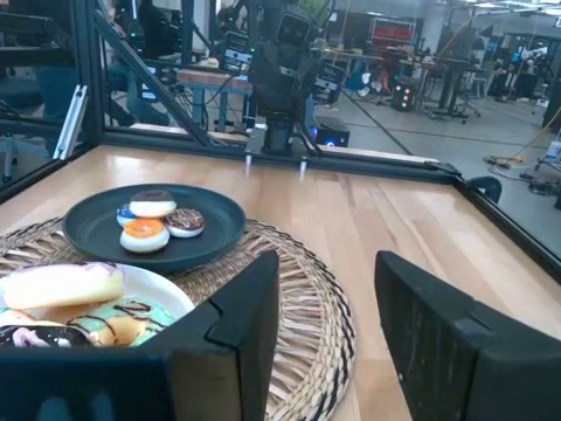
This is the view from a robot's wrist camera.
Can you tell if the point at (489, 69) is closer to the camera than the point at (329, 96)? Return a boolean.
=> False
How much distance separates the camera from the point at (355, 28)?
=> 150.9 in
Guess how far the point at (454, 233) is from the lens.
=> 22.5 in
